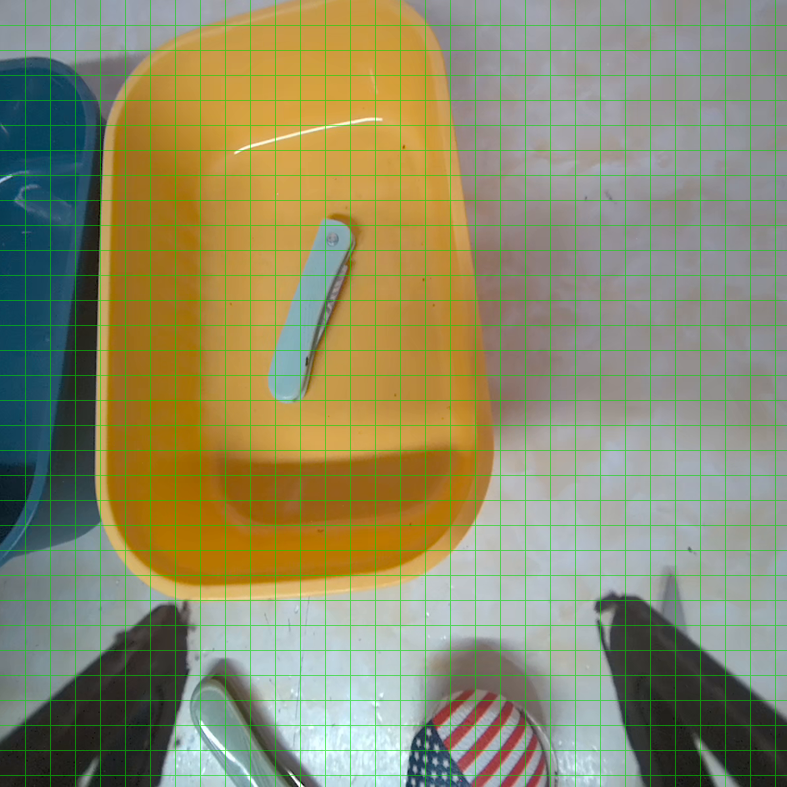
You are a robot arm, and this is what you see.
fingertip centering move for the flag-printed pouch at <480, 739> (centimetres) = right by 3.6, down by 11.2
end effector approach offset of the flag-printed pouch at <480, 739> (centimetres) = 3.9
